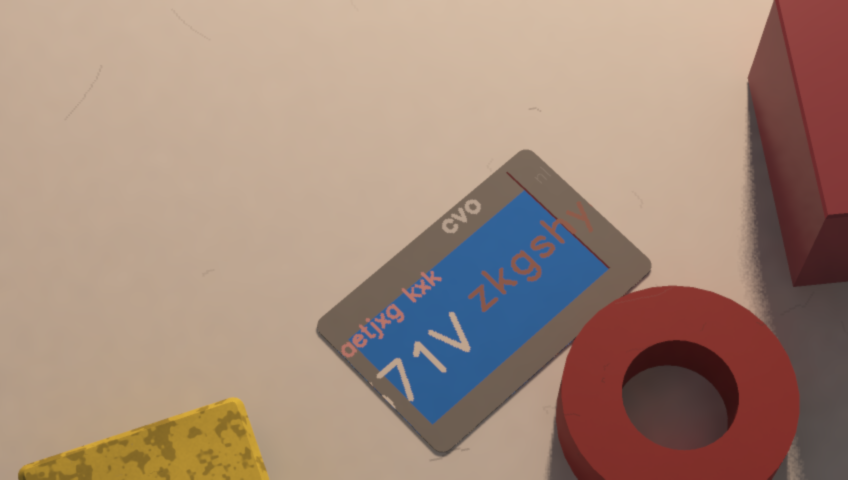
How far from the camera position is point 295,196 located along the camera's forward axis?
56.0 centimetres

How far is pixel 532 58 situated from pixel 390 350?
106mm

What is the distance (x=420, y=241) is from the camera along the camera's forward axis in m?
0.553

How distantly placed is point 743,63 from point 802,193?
6.8cm

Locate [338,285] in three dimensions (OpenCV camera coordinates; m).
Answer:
(-0.025, 0.013, 0.548)

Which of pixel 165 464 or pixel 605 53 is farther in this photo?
pixel 605 53

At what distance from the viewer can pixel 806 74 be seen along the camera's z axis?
0.527 metres

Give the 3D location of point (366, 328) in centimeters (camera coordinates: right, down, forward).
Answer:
(-1.6, 2.5, 54.1)

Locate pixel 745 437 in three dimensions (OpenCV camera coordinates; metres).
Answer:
(0.087, 0.053, 0.510)

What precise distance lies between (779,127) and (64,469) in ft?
0.734

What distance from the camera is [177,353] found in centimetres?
53.8

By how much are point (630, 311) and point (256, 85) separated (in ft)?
0.450

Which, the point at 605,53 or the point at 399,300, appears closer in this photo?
the point at 399,300

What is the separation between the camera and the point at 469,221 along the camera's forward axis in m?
0.557

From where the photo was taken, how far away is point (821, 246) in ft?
1.722

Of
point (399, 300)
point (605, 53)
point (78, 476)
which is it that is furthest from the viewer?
point (605, 53)

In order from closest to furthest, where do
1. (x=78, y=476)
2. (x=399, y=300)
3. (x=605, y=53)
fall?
(x=78, y=476), (x=399, y=300), (x=605, y=53)

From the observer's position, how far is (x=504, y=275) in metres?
0.549

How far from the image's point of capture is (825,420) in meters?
0.533

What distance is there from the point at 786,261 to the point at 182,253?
17.6 centimetres

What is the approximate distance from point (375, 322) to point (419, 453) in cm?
4.1

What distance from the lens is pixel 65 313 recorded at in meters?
0.543

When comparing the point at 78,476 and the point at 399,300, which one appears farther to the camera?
the point at 399,300
